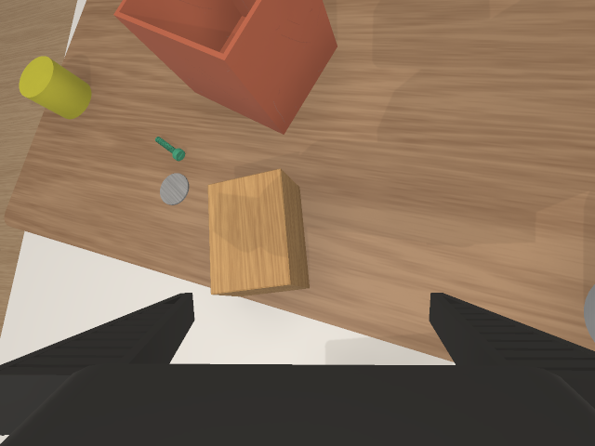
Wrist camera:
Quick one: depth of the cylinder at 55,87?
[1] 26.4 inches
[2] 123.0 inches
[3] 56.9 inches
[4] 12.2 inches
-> [4]
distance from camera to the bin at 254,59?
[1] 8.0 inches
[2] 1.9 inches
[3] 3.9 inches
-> [1]
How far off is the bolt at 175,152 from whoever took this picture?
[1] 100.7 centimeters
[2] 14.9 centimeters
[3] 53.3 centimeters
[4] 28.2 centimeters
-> [4]
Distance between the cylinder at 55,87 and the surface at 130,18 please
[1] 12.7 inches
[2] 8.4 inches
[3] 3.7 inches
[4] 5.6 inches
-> [4]
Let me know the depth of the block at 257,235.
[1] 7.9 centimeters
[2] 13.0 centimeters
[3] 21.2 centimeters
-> [3]
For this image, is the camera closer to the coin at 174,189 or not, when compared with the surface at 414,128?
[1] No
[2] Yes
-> [1]
